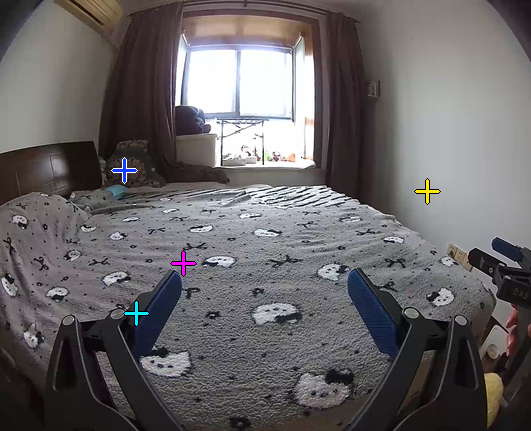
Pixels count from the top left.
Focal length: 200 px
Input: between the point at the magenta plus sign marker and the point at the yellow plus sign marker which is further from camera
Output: point at the yellow plus sign marker
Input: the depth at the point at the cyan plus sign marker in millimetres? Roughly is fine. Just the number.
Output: 69
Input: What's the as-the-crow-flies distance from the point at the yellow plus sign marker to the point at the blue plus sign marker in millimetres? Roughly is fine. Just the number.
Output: 2442
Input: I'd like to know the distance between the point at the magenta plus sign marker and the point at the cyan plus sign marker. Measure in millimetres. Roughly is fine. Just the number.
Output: 522
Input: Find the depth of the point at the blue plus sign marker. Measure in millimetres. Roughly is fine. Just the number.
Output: 1392
